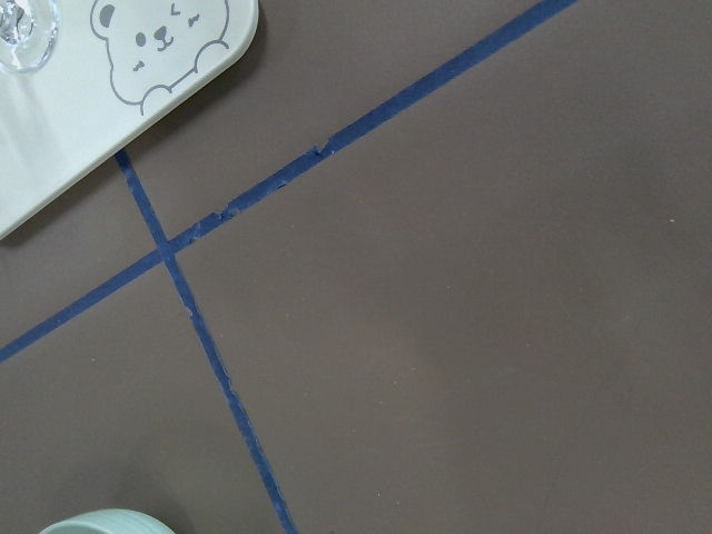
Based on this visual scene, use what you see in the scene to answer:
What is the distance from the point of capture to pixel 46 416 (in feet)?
1.319

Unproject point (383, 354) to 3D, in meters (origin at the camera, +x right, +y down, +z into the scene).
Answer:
(0.015, 0.053, 0.307)

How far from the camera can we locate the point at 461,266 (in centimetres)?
28.9

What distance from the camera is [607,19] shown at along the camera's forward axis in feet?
0.842

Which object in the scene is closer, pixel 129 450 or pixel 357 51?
pixel 357 51

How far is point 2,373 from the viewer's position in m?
0.415

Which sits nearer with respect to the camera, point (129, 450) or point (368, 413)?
point (368, 413)

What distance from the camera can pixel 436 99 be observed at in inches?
11.30

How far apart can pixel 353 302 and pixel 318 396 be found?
2.56 inches

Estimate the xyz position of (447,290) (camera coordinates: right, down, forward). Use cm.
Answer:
(5.1, 1.5, 29.2)

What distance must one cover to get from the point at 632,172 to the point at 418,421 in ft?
0.581

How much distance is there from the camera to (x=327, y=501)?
0.326 m

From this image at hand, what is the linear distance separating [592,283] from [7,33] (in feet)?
1.454

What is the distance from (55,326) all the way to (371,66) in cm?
30.4

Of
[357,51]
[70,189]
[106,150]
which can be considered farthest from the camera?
[70,189]

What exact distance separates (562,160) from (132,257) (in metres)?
0.286

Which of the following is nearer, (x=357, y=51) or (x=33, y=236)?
(x=357, y=51)

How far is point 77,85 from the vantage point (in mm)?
368

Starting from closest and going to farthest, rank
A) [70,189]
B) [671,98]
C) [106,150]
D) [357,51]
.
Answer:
1. [671,98]
2. [357,51]
3. [106,150]
4. [70,189]

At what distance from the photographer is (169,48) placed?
13.34 inches

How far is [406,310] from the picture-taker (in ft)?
0.986

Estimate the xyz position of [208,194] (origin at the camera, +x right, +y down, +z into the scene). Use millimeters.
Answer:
(-98, -47, 339)

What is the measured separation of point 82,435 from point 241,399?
14.7 centimetres
